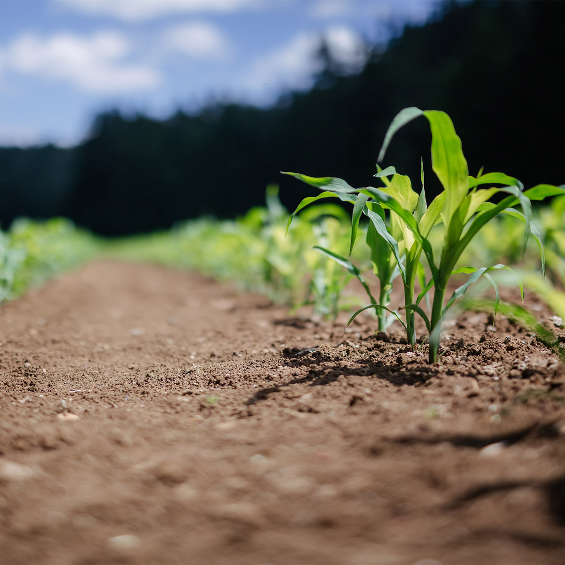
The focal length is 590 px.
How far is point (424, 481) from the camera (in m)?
0.410
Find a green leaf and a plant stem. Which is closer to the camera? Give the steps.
Green leaf: at (448, 162), depth: about 53.6 cm
Plant stem: at (436, 321), depth: about 59.5 cm
Depths: 53.6 < 59.5
Answer: green leaf
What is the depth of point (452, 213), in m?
0.554
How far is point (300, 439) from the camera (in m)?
0.473
